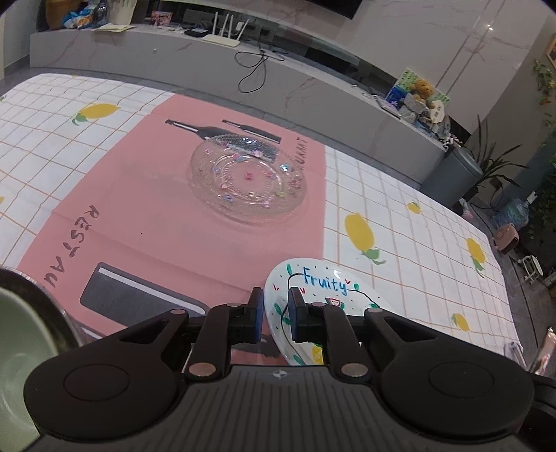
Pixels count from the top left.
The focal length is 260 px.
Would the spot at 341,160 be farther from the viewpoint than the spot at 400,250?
yes

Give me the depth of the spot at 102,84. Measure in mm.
Depth: 345mm.

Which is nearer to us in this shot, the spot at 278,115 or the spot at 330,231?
The spot at 330,231, by the look of it.

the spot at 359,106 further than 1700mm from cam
no

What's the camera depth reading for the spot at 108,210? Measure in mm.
Roughly 216mm.

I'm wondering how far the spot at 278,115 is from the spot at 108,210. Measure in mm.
Roughly 1256mm.

